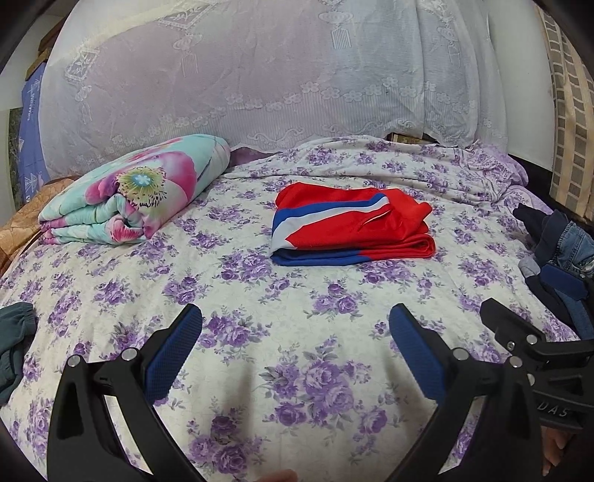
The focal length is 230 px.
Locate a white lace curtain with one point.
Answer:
(278, 74)

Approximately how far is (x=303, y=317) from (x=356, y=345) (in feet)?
0.178

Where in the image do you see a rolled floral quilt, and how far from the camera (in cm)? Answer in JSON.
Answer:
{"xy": [137, 193], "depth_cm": 27.2}

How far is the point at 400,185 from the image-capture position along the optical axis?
48.1 cm

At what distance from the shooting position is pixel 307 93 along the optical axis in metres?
0.534

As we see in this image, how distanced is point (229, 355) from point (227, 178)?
1.650ft

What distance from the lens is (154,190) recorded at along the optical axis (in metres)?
0.301

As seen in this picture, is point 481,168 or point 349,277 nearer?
point 349,277

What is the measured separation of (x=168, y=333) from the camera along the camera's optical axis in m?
0.079

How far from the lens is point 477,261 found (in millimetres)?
248

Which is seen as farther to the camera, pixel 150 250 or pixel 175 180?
pixel 175 180

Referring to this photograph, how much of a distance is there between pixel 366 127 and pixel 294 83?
9.40 inches

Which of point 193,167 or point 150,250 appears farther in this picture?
point 193,167

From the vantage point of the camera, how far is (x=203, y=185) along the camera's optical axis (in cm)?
47.2

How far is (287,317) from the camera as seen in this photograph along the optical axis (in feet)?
0.647

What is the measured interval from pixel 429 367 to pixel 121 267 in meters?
0.321

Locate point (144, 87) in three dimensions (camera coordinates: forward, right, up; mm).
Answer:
(475, -473, 496)

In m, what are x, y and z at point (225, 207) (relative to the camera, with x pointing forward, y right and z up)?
(0.426, -0.132, 0.071)

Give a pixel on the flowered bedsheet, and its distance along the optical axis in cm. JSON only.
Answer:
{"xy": [316, 386], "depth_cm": 13.8}

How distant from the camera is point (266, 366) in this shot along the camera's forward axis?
15.4 centimetres

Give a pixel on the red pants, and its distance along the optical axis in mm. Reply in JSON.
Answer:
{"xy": [353, 226], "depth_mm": 287}
